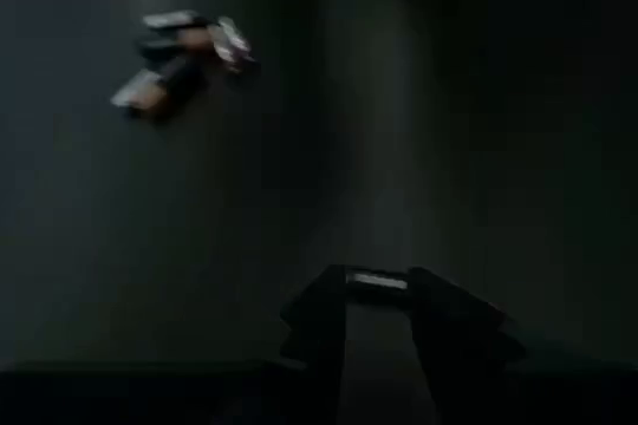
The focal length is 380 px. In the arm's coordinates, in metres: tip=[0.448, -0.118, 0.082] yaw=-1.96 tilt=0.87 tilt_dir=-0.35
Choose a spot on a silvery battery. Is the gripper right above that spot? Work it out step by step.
Silvery battery: pixel (378, 281)
Spot straight below the gripper: (371, 338)
Gap right in the image ≈ 0.005 m
Gap up in the image ≈ 0.026 m
Image right, in the arm's axes = (cos(yaw), sin(yaw)) = (cos(-1.96), sin(-1.96)) = (-0.379, -0.925)
Image up, in the arm's axes = (-sin(yaw), cos(yaw)) = (0.925, -0.379)
Move = gap right × image right + gap up × image up = 0.005 × (-0.379, -0.925) + 0.026 × (0.925, -0.379) = (0.022, -0.014) m
Target = tip + move = (0.448, -0.118) + (0.022, -0.014) = (0.470, -0.132) m
Length of the move = √(0.022² + (-0.014)²) = 0.026 m
Lined up (within 0.02 m)? 0.026 ≥ 0.02, so no
